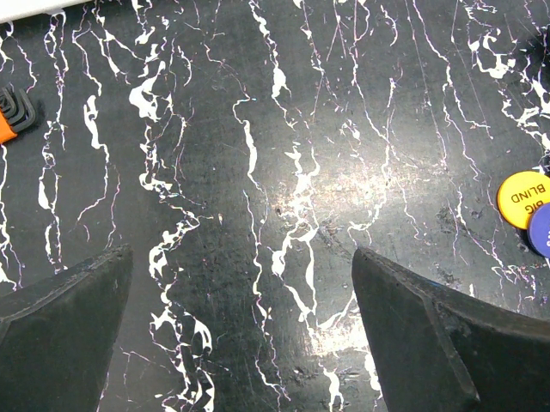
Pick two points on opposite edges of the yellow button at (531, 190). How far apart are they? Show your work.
Physical span: about 5.1 cm
Edge pixels: (502, 216), (548, 176)
Apparent span = sqrt((548 - 502)^2 + (216 - 176)^2) = 61 px
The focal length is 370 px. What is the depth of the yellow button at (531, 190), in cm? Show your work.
Distance from the camera = focal length * physical span / apparent span = 370 * 5.1 / 61 = 30.9 cm
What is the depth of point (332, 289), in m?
0.31
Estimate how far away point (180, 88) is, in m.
0.34
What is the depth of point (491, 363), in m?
0.07
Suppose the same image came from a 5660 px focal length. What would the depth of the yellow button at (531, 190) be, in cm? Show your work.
Distance from the camera = focal length * physical span / apparent span = 5660 * 5.1 / 61 = 473.2 cm
